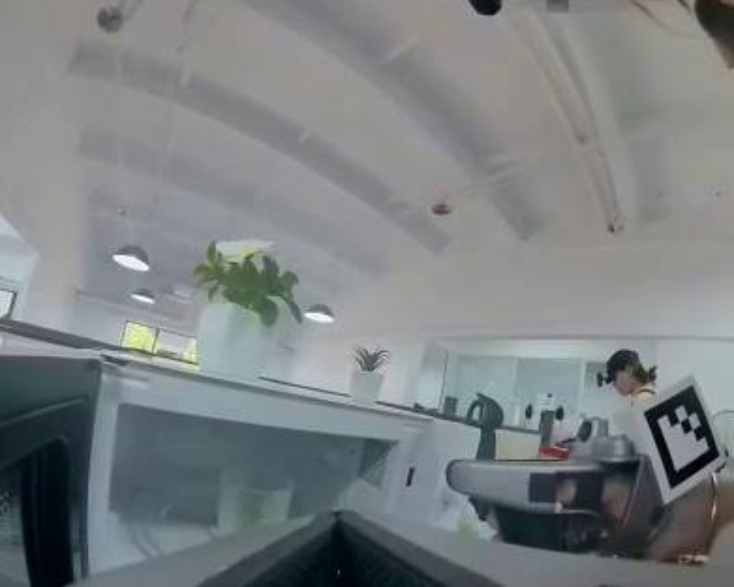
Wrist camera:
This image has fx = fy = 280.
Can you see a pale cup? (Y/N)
Y
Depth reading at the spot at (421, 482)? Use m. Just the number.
0.29
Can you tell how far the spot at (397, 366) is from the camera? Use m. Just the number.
4.93
